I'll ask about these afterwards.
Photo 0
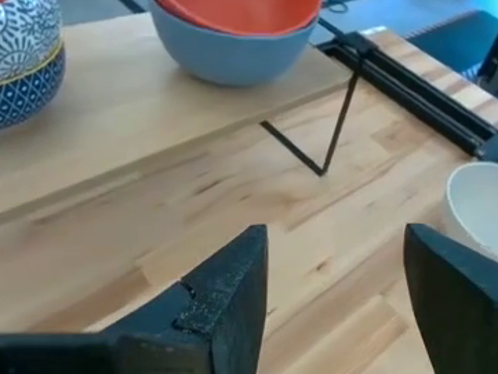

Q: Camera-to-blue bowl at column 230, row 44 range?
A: About 0.357 metres.
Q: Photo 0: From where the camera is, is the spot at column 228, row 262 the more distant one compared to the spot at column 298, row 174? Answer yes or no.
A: No.
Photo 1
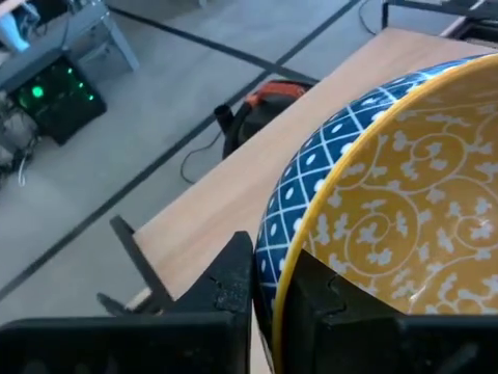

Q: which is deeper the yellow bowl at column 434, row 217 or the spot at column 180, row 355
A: The yellow bowl at column 434, row 217.
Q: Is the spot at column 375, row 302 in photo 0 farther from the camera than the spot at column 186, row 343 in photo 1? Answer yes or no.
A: Yes.
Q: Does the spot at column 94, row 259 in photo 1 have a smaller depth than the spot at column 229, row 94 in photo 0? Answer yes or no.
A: No.
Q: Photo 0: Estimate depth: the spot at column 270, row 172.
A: About 0.578 metres.
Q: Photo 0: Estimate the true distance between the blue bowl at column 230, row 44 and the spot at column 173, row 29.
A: About 0.051 metres.
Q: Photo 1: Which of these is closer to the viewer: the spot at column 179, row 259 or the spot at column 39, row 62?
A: The spot at column 179, row 259.
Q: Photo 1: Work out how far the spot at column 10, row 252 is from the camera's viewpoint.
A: About 1.779 metres.
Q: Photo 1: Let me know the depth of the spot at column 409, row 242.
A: About 0.132 metres.
